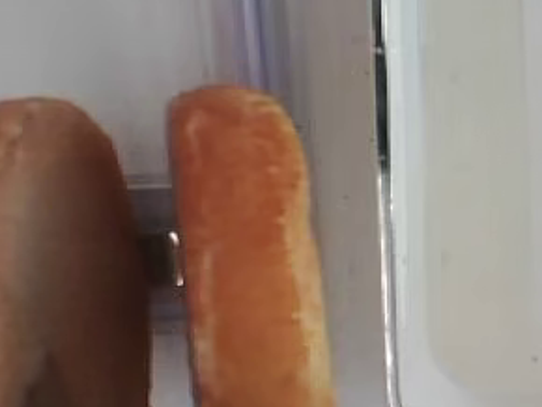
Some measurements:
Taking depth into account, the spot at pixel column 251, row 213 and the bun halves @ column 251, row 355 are 2 cm apart.
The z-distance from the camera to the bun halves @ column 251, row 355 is 12 cm.
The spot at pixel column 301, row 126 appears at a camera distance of 20 cm.
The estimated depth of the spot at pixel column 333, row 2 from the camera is 19 cm.
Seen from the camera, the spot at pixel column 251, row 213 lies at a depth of 12 cm.
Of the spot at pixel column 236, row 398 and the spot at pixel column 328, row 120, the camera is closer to the spot at pixel column 236, row 398.
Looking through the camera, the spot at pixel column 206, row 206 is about 13 cm away.
